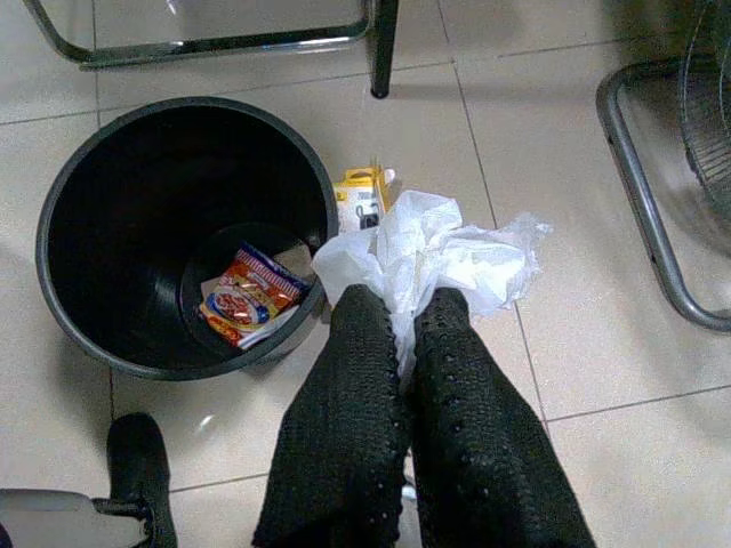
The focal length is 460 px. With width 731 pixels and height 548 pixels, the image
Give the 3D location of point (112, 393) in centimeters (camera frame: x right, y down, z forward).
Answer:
(-35.1, 17.3, 64.3)

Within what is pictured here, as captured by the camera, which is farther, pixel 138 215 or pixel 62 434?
pixel 62 434

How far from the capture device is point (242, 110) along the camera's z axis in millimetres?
431

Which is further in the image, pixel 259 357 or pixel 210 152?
pixel 210 152

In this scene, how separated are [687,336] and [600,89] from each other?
1.373 feet

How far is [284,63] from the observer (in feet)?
2.50

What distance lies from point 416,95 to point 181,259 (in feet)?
1.48

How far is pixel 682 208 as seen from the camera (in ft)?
2.40

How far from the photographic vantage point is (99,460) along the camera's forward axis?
0.62 metres

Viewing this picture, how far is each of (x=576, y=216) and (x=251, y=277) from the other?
0.51 m

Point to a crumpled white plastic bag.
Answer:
[440,252]

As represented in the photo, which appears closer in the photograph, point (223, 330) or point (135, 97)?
point (223, 330)

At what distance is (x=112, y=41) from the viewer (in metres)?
0.76

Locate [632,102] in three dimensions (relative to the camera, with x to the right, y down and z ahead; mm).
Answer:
(450, -281, 765)

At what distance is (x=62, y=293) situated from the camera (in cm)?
40.3

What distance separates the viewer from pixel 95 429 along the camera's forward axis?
631 millimetres

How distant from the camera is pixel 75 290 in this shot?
424mm

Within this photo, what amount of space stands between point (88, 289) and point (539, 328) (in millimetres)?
583
